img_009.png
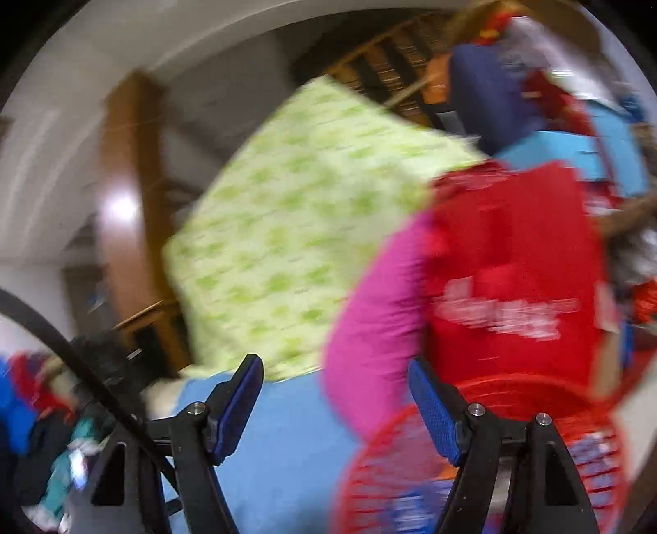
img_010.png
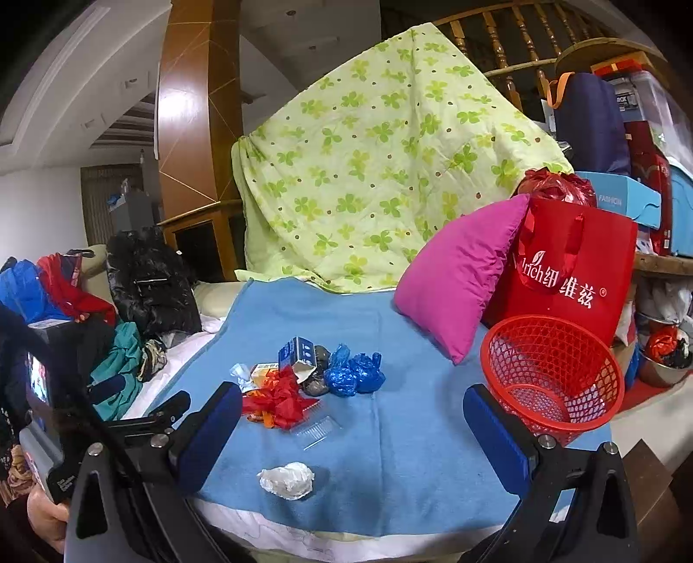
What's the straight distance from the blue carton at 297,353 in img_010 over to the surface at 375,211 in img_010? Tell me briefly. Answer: Close to 87.3 centimetres.
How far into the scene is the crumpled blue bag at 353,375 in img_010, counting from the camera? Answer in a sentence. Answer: I'd say 45.8 centimetres.
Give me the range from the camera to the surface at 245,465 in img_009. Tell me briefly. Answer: Roughly 37.8 centimetres.
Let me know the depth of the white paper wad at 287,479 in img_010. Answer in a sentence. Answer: I'd say 28.9 centimetres.
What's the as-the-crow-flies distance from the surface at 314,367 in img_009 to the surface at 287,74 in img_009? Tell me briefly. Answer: About 309.3 centimetres apart.
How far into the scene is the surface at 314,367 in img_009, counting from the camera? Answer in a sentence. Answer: I'd say 88.7 centimetres.
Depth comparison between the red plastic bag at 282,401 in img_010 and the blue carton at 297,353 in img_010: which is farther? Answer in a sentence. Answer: The blue carton is more distant.
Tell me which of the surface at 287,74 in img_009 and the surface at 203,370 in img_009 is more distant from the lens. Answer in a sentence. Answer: The surface at 287,74 in img_009 is farther.
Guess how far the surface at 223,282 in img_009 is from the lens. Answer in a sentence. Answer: It's 114.1 centimetres away.
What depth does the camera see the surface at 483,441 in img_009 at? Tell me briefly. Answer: Roughly 5.7 centimetres.
